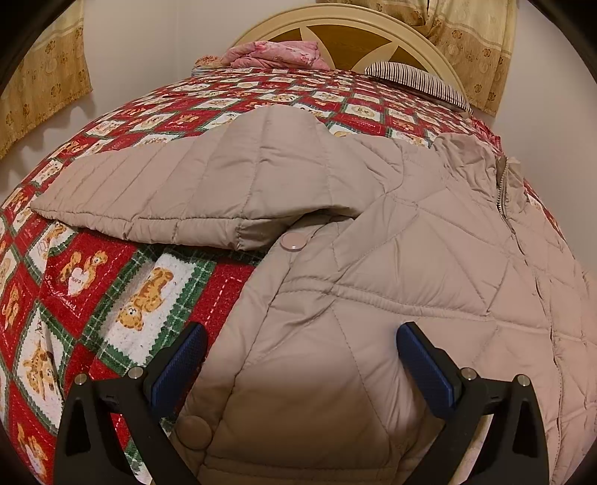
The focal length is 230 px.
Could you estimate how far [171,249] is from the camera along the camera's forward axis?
0.15 metres

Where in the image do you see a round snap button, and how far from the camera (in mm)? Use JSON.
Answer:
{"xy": [193, 432], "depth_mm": 70}

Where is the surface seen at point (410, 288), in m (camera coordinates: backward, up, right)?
(-0.121, -0.019, 0.063)

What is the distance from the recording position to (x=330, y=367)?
93mm

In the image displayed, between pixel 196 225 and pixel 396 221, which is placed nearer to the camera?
pixel 196 225

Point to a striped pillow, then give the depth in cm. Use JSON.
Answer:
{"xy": [417, 80], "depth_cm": 81.3}

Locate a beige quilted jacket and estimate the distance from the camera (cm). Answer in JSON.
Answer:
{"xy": [392, 269], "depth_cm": 12.8}

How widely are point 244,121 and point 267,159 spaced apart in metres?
0.07

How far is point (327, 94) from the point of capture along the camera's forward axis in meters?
0.47

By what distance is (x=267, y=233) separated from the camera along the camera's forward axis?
5.45 inches

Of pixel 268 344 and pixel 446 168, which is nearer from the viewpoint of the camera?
pixel 268 344

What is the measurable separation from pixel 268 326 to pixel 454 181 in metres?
0.28

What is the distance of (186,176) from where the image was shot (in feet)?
0.52

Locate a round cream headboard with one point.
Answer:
(346, 22)

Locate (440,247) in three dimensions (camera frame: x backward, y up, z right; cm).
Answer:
(-14.6, 0.6, 10.2)

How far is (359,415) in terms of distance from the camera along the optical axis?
8.0cm

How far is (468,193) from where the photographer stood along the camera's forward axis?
0.720ft

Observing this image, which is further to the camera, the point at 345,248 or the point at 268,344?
the point at 345,248

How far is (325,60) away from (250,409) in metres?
1.70

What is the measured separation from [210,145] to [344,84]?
75.5 cm

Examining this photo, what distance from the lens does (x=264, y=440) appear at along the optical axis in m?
0.07
